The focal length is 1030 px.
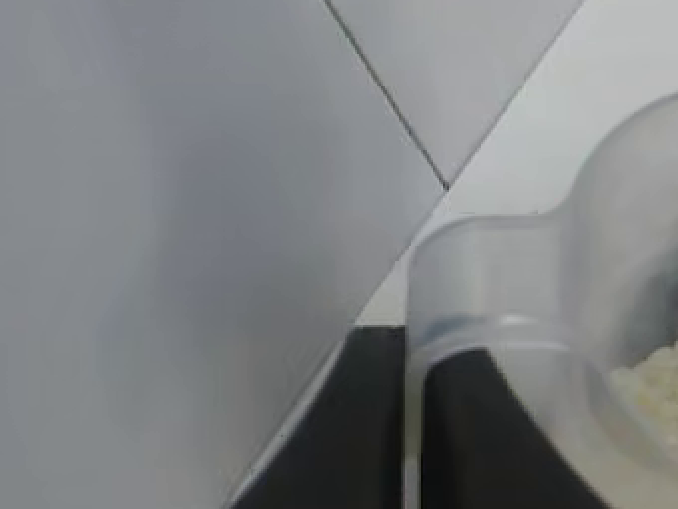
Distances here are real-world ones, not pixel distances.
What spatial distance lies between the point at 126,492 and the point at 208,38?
7.15 inches

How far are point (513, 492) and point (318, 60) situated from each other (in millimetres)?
387

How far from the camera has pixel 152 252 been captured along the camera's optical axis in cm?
41.4

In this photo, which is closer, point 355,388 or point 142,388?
point 355,388

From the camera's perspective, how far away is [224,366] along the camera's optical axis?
17.47 inches

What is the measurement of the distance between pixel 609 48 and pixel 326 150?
0.530 ft

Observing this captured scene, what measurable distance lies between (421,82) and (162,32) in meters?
0.144

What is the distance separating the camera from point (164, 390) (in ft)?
1.401

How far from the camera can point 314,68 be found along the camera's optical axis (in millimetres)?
456

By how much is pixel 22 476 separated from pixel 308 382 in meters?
0.130

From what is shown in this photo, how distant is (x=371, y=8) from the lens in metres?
0.473

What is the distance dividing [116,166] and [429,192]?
0.554ft

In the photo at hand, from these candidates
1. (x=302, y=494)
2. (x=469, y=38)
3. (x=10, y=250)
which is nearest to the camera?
(x=302, y=494)

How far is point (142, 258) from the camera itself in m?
0.411

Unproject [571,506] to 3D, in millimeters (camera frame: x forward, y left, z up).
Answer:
(82, -18, -20)

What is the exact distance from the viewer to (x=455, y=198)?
0.505m

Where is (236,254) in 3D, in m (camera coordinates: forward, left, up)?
(0.440, 0.043, 0.000)

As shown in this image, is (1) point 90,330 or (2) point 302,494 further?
(1) point 90,330

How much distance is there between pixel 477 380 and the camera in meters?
0.104

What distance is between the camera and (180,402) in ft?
1.420

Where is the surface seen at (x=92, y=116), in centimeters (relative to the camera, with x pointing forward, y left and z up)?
(38.9, 9.1, 5.2)

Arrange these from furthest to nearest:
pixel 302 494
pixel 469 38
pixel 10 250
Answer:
pixel 469 38
pixel 10 250
pixel 302 494

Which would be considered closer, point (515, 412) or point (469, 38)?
point (515, 412)
